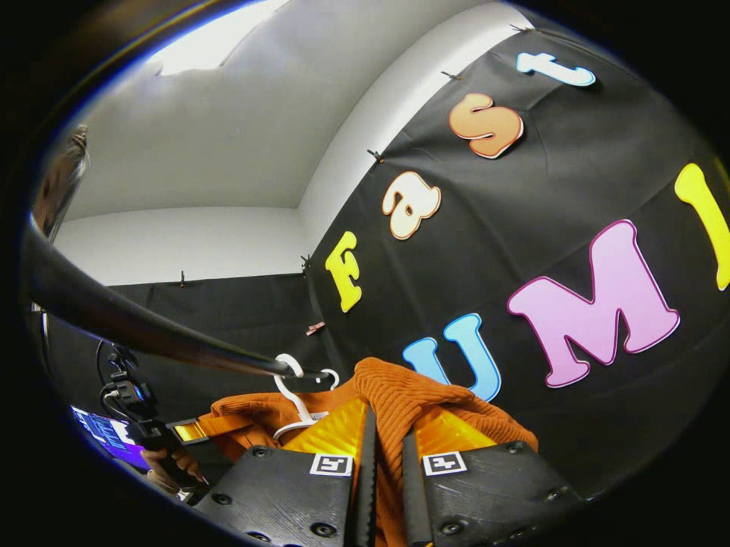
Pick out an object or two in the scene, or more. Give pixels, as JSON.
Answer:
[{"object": "black rail", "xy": [123, 319]}]

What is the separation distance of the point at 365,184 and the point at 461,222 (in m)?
0.511

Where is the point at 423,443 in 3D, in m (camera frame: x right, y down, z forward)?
(0.022, 0.077, 0.073)

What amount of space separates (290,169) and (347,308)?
6.007 ft

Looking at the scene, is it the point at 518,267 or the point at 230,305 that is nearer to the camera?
the point at 518,267

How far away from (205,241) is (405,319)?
1.973 metres

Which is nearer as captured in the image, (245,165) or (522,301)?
(522,301)

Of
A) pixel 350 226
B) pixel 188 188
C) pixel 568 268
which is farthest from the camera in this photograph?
pixel 188 188

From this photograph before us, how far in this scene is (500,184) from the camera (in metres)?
0.480

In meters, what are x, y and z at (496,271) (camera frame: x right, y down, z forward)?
(0.295, -0.006, 0.494)

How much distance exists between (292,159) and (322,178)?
39.6 cm

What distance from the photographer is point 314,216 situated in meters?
2.085

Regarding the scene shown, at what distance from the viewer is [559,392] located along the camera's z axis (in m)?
0.333

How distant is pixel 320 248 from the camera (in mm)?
1207

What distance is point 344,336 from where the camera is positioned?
0.995 metres

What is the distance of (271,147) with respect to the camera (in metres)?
1.779

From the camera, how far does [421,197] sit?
69.0 cm

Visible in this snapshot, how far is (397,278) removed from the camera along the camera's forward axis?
0.757 metres
